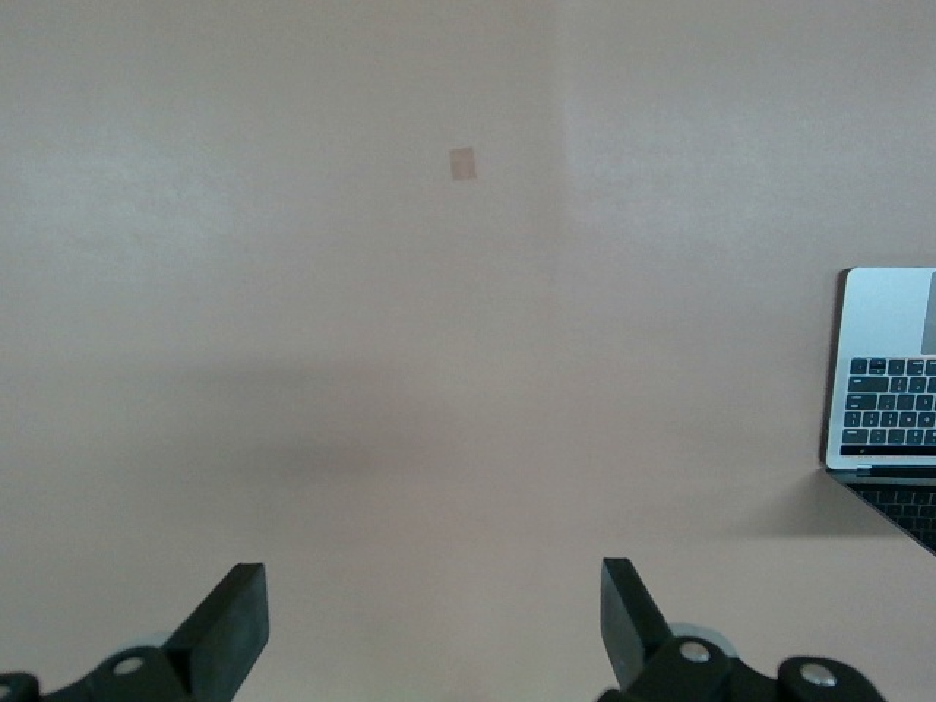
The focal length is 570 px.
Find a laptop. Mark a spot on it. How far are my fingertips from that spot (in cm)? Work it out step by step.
Where the fingertips would meet: at (437, 571), depth ≈ 16.4 cm
Laptop: at (882, 398), depth ≈ 57.7 cm
Forward = object depth - fingertip depth = 57.7 - 16.4 = 41.3 cm
Right of the fingertips ≈ 43.2 cm
Down from the fingertips ≈ -2.0 cm
Total distance = √(forward² + right² + down²) = √(41.3² + 43.2² + (-2.0)²) = 59.8 cm
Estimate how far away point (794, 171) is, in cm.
54.8
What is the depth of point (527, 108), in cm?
54.4
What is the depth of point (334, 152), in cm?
55.5
